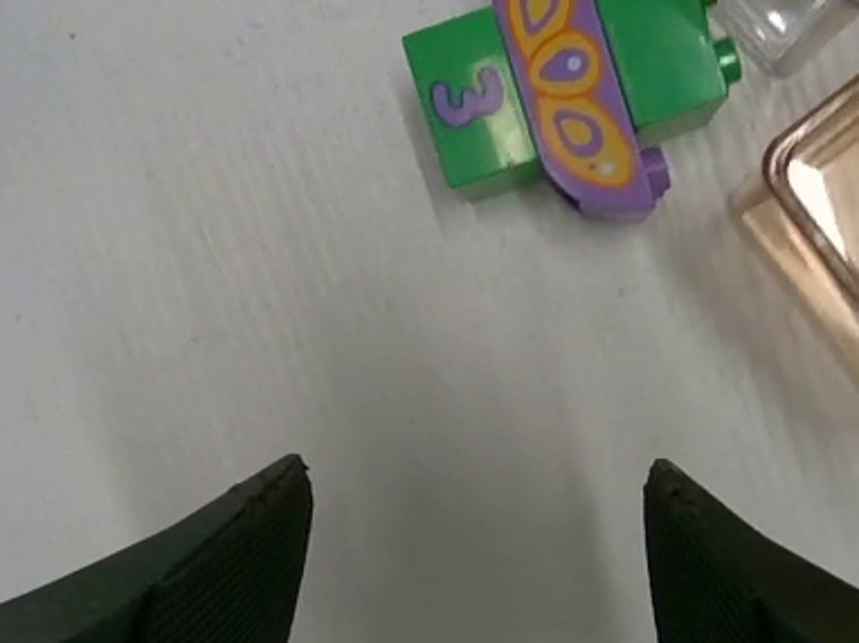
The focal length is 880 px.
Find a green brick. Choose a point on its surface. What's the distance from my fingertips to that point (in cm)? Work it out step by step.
Where the fingertips would meet: pixel (473, 480), depth ≈ 14.9 cm
Green brick: pixel (675, 37), depth ≈ 16.9 cm
Ahead = object depth − fingertip depth = 16.9 − 14.9 = 2.0 cm
Right of the fingertips ≈ 3.8 cm
Down from the fingertips ≈ -8.3 cm
Straight-line distance = √(ahead² + right² + down²) = √(2.0² + 3.8² + (-8.3)²) = 9.3 cm
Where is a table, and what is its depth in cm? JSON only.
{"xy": [129, 167], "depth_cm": 21.3}
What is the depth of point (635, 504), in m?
0.210
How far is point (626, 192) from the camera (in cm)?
17.2
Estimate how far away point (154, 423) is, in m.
0.219
